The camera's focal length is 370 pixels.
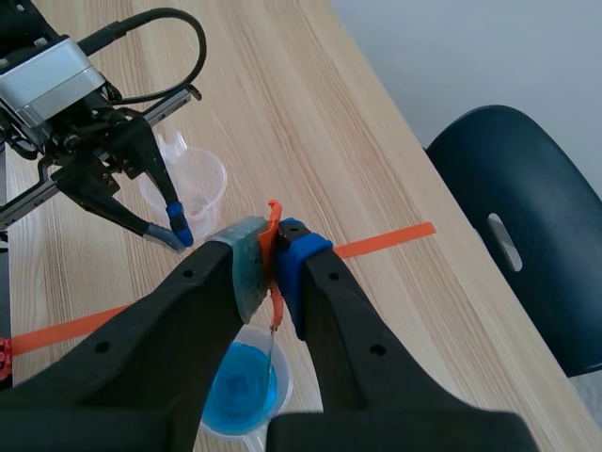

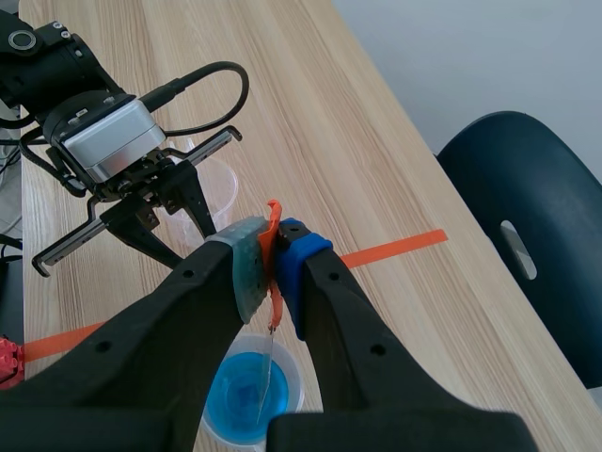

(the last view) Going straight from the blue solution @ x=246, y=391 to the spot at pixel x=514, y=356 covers 327mm.
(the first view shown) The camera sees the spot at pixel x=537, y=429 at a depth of 421mm.
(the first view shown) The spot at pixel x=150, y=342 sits 67mm from the camera.
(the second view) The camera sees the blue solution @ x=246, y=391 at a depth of 372mm.
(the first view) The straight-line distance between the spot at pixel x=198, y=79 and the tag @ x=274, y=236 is 556mm.
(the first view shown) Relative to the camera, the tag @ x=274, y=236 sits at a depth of 119mm.
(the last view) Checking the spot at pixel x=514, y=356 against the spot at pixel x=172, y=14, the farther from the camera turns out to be the spot at pixel x=172, y=14.
